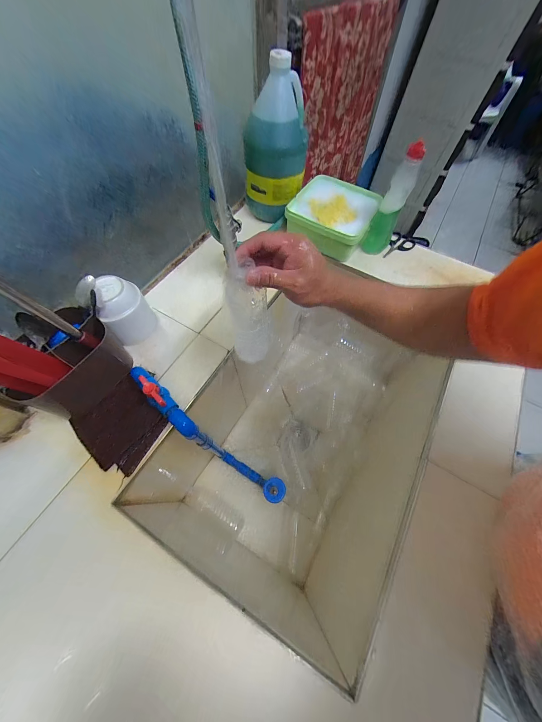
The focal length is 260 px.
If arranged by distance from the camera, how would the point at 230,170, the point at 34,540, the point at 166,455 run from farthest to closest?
the point at 166,455, the point at 230,170, the point at 34,540

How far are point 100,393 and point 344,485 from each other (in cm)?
59.5

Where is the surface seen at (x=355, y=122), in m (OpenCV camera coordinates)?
(0.398, -1.123, 1.205)

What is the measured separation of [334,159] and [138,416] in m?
1.30

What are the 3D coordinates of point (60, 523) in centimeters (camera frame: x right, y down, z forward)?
(-31.1, 24.0, 37.8)

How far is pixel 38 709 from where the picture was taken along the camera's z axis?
29.2cm

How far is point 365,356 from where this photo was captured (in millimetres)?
891

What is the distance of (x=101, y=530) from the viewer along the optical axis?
0.38 m

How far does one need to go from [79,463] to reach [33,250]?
331 mm

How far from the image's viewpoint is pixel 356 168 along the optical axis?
5.234 feet

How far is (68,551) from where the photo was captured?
36.7cm

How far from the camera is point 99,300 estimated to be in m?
0.40

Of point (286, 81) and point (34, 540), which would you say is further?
point (286, 81)

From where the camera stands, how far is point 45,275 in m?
0.41

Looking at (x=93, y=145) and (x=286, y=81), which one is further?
(x=286, y=81)

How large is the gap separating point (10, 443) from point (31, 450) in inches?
1.61

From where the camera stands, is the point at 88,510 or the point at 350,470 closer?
the point at 88,510

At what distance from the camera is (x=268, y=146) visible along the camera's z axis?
0.57 meters

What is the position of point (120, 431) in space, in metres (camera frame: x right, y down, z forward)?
(-0.256, 0.121, 0.435)

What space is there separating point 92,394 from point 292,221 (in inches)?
22.14

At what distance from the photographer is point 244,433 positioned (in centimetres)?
82.3

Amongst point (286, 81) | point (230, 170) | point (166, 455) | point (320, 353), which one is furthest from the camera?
point (320, 353)

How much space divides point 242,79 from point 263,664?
3.521 feet
